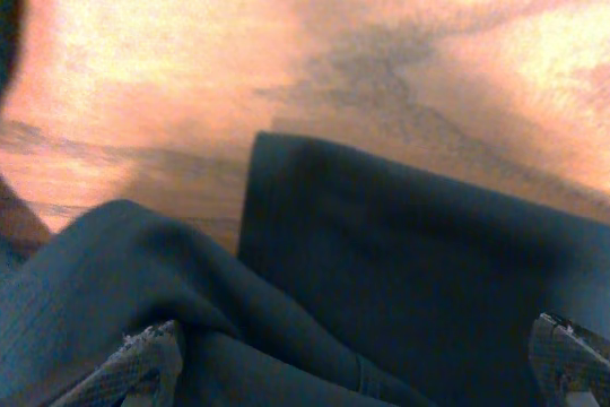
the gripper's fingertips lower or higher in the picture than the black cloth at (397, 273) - lower
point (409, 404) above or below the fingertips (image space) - below
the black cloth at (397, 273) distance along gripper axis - 2.7 cm
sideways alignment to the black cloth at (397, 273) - right 1.3 cm
